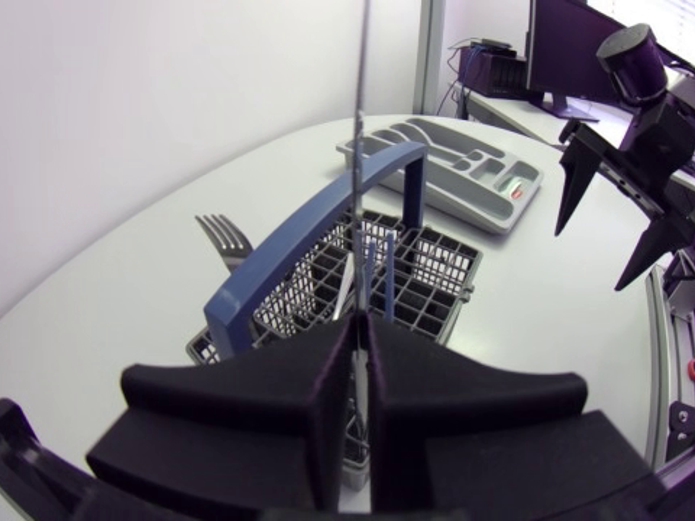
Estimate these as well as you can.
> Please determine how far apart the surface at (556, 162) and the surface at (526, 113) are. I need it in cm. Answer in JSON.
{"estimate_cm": 50.6}
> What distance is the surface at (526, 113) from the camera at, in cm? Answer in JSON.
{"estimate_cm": 107.0}
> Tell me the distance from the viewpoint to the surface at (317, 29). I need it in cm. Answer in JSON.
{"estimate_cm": 74.1}
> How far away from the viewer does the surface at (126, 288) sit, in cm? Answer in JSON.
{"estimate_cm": 40.7}
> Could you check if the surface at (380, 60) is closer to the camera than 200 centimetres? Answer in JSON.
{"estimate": true}
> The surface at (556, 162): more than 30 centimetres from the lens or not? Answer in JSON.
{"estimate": true}
